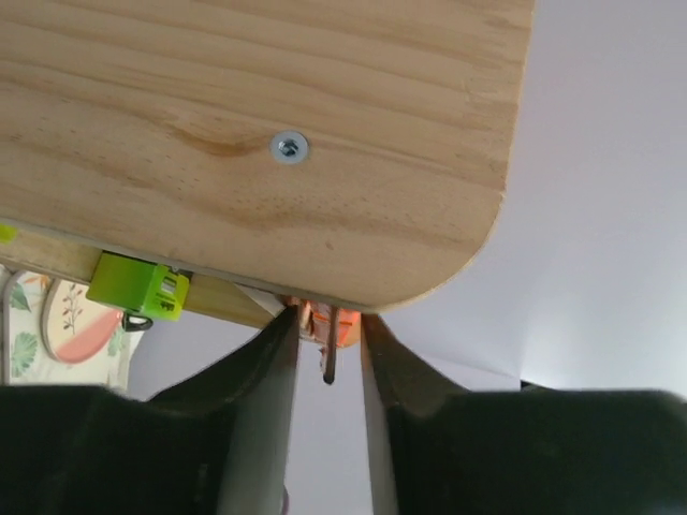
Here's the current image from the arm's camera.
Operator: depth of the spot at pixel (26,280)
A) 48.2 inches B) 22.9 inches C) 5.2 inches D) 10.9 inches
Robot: B
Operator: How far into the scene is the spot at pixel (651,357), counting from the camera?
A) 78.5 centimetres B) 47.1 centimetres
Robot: A
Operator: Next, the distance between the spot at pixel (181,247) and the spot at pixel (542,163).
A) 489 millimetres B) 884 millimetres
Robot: A
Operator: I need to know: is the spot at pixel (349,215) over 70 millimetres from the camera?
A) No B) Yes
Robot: B
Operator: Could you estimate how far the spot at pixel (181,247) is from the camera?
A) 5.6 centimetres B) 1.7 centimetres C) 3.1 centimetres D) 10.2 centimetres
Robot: D
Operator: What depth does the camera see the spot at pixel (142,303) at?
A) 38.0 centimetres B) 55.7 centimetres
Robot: A
